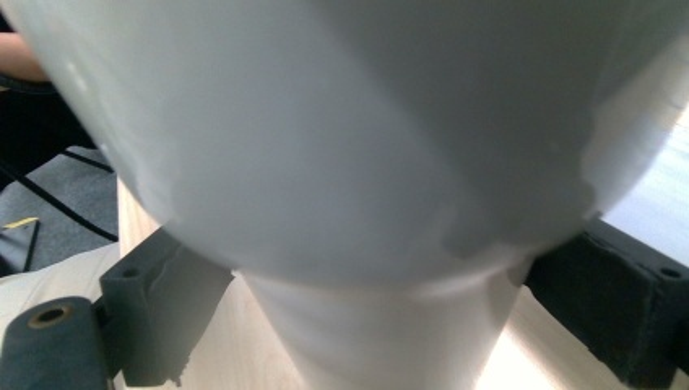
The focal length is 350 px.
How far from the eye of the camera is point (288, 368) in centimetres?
19.4
